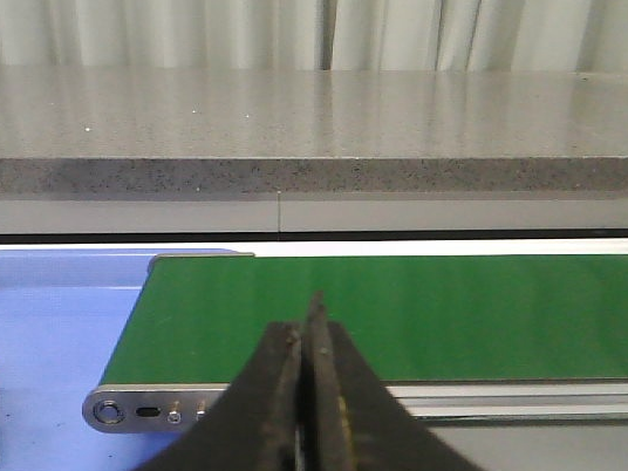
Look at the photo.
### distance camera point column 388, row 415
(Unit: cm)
8.1

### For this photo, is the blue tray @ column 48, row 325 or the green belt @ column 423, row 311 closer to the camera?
green belt

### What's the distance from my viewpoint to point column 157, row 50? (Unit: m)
1.088

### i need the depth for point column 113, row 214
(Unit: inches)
24.0

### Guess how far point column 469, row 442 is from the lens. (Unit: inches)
14.4

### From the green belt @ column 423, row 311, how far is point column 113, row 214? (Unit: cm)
37.7

